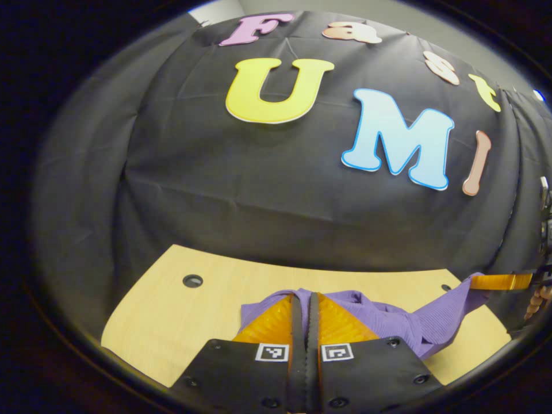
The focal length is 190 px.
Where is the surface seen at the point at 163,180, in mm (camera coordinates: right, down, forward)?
(-471, -121, 649)

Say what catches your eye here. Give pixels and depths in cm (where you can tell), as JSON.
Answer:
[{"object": "wooden table", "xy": [179, 311], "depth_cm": 32.5}, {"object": "shirt", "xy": [397, 322]}]

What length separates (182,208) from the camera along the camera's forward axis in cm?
65.4

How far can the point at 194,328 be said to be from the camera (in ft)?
0.945

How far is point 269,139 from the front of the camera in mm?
542

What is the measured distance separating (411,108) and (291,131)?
0.452 metres

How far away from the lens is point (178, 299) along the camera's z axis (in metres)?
0.361

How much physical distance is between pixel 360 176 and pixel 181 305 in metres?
0.645

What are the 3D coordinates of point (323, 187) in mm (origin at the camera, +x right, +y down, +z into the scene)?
(143, -67, 544)

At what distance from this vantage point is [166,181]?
645 millimetres

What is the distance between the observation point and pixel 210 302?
379 mm

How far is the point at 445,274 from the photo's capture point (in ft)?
1.660

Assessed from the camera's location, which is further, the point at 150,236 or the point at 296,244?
the point at 150,236

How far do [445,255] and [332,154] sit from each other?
70.2 centimetres

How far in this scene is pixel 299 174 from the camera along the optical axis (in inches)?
21.58

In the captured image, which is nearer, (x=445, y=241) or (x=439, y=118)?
(x=439, y=118)

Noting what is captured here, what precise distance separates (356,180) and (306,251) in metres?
0.317

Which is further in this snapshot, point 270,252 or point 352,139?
point 270,252
